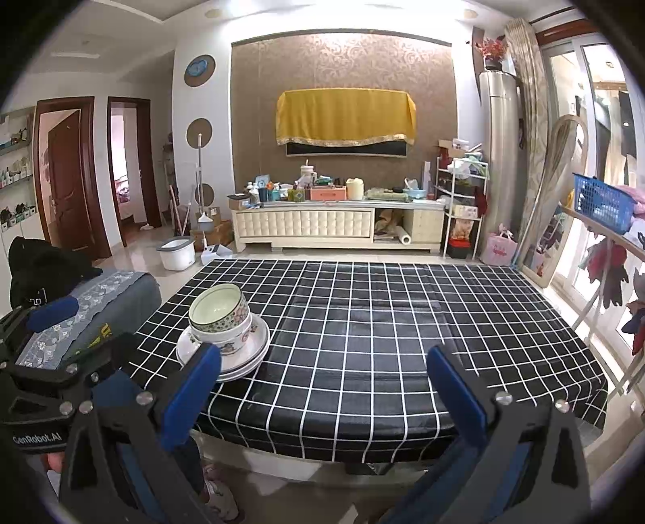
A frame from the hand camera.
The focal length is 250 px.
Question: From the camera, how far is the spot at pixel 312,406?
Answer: Somewhere near 13.2 in.

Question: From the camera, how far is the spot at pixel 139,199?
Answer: Somewhere near 120.7 in.

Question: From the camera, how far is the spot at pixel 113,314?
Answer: Somewhere near 22.6 in.

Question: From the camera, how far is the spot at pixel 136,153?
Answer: Somewhere near 105.8 in.

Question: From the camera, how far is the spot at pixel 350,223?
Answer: Somewhere near 73.4 in.

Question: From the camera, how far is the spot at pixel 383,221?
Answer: Somewhere near 79.2 in.

